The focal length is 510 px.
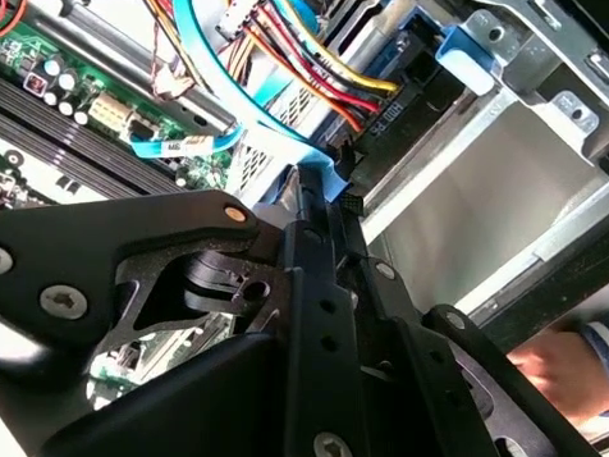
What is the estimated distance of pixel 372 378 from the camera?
9.1 centimetres

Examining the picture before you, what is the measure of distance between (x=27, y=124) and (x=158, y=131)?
0.250 feet

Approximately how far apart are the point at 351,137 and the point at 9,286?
0.113 m

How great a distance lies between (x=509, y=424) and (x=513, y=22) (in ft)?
0.332

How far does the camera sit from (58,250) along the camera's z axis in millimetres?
77

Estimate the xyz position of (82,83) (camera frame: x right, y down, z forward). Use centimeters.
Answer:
(-12.6, -8.2, 28.4)

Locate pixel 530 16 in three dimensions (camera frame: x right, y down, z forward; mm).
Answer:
(55, -52, 125)

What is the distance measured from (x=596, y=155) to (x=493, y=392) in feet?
0.280

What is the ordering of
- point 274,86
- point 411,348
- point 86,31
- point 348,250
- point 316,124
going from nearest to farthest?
point 411,348 < point 348,250 < point 316,124 < point 274,86 < point 86,31

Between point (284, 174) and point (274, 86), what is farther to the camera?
point (274, 86)

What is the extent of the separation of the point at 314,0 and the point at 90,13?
126 millimetres

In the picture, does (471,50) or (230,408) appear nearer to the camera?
(230,408)

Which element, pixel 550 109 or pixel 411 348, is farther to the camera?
pixel 550 109

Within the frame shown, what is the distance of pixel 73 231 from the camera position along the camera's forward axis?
0.269 feet

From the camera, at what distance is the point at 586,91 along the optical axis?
14.5 centimetres

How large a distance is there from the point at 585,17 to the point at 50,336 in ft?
0.433

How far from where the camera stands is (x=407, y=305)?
119mm

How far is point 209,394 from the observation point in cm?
7.1

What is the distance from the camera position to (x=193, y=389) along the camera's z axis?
0.071 meters

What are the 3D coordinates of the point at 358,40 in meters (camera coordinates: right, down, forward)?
(0.017, -0.060, 0.164)

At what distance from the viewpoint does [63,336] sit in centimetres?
6.5

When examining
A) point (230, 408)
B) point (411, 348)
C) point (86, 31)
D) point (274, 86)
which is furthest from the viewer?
point (86, 31)

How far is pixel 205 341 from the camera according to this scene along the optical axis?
1.280ft
